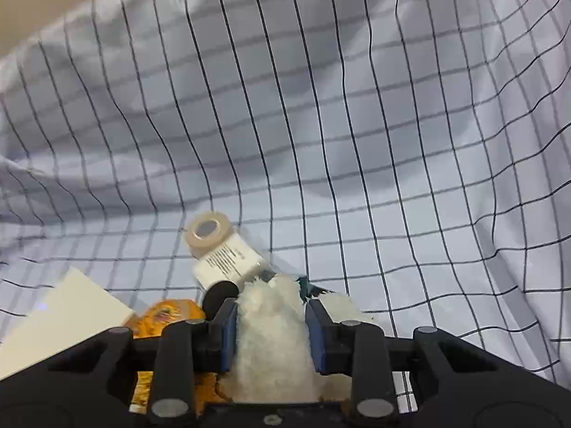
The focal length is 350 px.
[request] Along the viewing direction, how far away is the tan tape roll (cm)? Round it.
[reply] about 34 cm
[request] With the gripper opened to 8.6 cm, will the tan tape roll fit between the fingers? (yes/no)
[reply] yes
